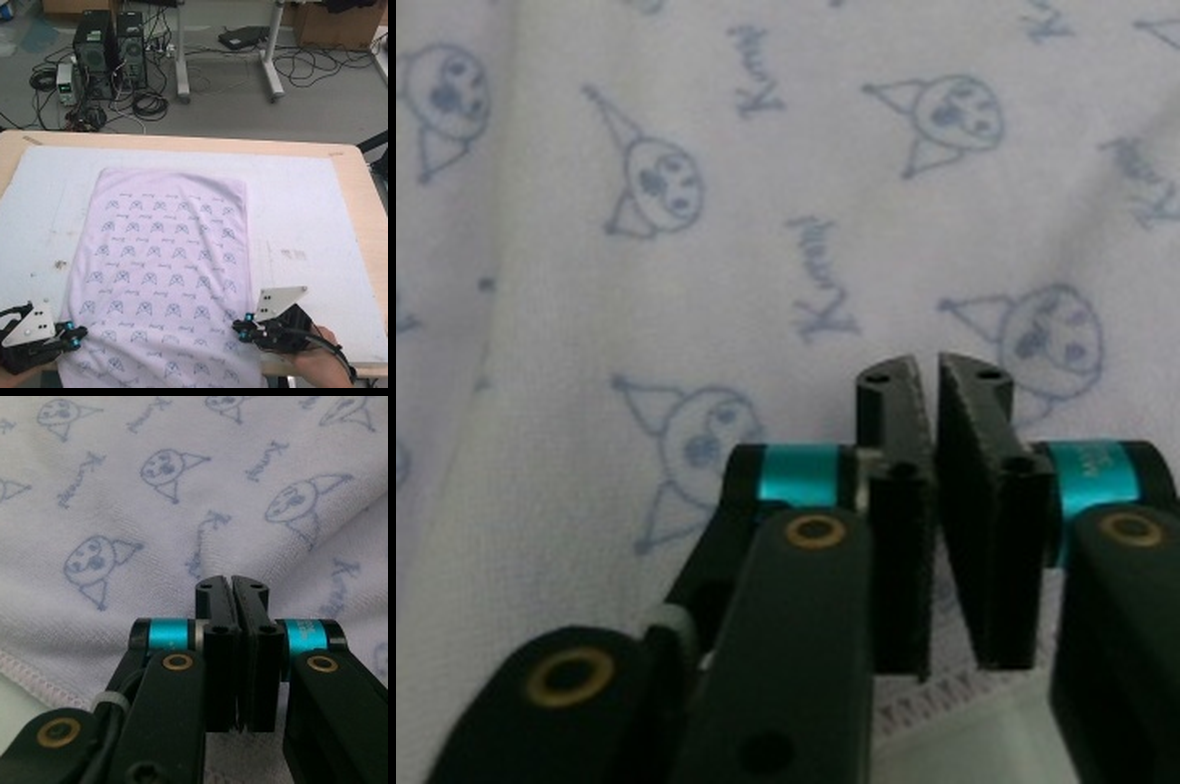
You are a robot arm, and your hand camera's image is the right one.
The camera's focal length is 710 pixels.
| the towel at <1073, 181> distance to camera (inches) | 6.7 |
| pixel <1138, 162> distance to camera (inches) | 6.8 |
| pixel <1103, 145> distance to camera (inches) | 6.9 |
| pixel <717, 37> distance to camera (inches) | 7.5 |
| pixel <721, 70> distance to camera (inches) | 7.4 |
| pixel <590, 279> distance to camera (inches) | 6.5 |
